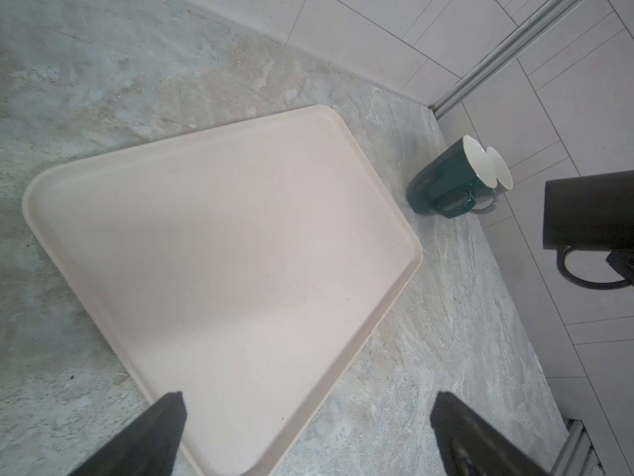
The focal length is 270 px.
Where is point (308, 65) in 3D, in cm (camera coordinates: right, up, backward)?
(-1.5, 26.4, -45.5)

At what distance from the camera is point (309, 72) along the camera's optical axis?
45.0 centimetres

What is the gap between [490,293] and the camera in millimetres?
529

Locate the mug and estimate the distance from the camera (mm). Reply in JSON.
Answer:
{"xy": [612, 208], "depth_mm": 271}

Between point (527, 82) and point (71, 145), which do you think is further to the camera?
point (527, 82)

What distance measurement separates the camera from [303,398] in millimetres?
242

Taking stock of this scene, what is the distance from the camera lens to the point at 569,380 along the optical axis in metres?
0.559

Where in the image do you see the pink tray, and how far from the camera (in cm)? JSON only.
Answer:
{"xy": [230, 247], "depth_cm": 25.6}

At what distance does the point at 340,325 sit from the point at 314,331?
0.115 feet

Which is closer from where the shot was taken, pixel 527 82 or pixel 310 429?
pixel 310 429

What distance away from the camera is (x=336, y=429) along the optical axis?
0.250 metres

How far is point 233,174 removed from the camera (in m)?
0.288

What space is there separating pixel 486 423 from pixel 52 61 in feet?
1.222

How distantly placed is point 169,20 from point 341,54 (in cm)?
30.9

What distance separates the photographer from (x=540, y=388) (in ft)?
1.663

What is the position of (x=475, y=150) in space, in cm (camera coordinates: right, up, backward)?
(23.9, 12.1, -41.6)

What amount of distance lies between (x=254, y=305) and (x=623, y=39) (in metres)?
0.750

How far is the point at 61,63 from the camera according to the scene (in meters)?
0.235

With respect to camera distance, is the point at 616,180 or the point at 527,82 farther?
the point at 527,82
